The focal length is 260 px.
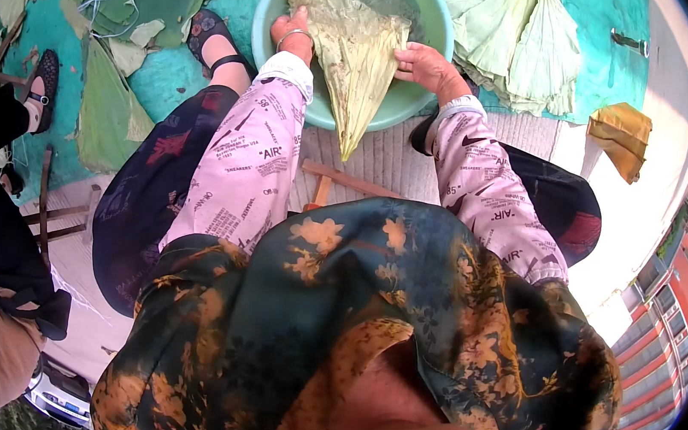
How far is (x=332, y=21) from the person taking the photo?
380 millimetres

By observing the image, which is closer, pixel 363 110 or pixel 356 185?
pixel 363 110

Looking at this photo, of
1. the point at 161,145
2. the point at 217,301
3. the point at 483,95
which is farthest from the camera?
the point at 483,95

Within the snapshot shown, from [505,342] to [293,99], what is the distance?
0.329 meters

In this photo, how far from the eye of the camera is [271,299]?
0.155 meters

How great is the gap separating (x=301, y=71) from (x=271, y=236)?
0.776ft

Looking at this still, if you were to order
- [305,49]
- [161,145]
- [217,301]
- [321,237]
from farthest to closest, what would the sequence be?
[305,49] → [161,145] → [321,237] → [217,301]

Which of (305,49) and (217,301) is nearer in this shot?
(217,301)

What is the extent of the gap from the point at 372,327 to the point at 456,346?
0.075 metres

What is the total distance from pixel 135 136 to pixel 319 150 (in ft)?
1.358

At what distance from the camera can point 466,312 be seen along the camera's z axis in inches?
6.89

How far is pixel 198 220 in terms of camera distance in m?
0.174

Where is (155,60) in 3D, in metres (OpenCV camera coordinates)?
(-0.376, -0.310, 0.354)

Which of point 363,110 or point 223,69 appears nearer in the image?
point 223,69

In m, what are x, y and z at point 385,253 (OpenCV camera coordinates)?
(0.034, 0.032, 0.215)

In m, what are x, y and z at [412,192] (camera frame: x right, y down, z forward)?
(0.192, -0.063, 0.717)

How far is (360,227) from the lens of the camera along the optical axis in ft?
0.674

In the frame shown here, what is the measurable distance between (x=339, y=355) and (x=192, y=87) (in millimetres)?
541

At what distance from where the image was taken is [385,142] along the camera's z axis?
0.600 metres

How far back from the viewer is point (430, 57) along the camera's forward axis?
35.2 centimetres

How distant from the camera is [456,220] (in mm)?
220

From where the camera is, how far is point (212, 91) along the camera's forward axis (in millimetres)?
330

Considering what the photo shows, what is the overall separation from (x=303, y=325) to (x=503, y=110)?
2.293 ft
